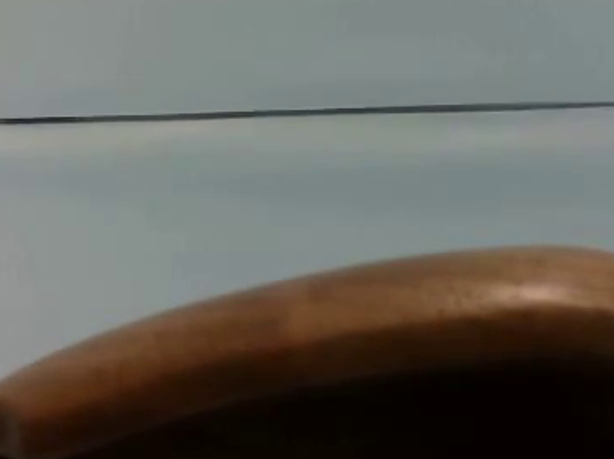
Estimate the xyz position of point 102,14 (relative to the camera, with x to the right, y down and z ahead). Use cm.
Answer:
(-9.4, -9.9, 48.2)

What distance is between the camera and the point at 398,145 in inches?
18.53

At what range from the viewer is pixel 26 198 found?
51.8 cm

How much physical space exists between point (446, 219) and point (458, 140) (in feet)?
0.123

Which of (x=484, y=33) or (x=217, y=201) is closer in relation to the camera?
(x=484, y=33)

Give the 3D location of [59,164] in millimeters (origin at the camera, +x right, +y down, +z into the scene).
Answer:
(-120, -32, 509)

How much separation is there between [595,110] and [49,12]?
0.251m

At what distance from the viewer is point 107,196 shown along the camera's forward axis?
50.9 cm

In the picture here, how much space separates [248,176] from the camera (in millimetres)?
490

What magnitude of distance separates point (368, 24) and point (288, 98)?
0.050 metres

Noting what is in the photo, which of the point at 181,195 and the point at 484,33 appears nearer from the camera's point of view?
the point at 484,33

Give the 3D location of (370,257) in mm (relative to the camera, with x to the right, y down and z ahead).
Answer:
(30, 13, 491)

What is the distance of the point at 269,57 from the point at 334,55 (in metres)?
0.030

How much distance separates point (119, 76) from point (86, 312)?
0.401 ft

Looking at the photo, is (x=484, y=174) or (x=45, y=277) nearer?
(x=484, y=174)

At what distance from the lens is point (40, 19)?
49.0 centimetres

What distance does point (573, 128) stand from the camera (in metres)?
0.457

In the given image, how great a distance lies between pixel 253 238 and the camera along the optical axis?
498mm

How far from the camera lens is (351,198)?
0.482 metres

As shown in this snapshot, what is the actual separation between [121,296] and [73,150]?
0.250 feet

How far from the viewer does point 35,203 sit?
20.40 inches
